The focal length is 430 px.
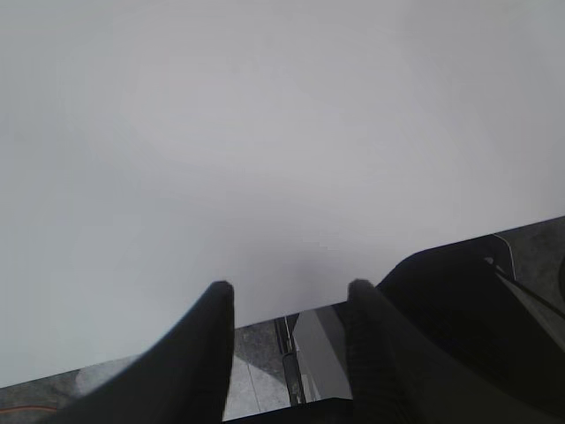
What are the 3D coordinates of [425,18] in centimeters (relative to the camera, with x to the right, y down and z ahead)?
(10.4, -13.0, 31.8)

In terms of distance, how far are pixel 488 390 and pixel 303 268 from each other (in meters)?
0.257

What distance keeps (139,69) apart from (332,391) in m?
0.644

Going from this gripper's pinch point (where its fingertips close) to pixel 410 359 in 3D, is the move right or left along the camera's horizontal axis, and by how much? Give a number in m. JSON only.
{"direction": "right", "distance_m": 0.021}

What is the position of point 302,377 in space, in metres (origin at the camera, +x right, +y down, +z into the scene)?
(0.045, 0.419, 1.019)

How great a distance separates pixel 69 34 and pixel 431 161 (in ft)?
0.895

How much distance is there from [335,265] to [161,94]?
0.583 ft

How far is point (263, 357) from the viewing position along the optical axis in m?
1.126

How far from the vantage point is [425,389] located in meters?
0.070

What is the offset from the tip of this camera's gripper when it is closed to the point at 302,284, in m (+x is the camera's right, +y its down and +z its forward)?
(0.012, 0.034, 0.206)

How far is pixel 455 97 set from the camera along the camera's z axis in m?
0.324

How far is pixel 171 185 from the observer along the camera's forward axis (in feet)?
1.030

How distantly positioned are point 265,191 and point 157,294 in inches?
4.29

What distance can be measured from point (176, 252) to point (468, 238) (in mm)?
220

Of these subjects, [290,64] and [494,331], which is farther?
[494,331]

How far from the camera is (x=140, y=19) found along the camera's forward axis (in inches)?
11.99

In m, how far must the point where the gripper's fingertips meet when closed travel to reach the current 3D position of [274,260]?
0.203

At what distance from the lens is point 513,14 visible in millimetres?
322

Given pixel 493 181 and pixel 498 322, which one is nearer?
pixel 493 181

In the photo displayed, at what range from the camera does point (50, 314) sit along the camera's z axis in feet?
1.032

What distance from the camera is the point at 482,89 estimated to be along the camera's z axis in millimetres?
325

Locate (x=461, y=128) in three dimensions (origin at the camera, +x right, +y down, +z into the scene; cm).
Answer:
(13.3, -5.2, 32.6)

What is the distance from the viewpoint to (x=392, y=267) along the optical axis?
0.331 m

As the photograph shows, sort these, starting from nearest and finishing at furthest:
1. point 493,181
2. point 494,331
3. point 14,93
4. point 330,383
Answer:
point 14,93, point 493,181, point 494,331, point 330,383

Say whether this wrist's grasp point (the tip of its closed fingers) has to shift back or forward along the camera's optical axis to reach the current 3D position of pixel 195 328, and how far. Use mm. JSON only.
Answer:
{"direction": "back", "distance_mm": 29}

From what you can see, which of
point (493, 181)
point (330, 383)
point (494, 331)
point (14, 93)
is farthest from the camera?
point (330, 383)
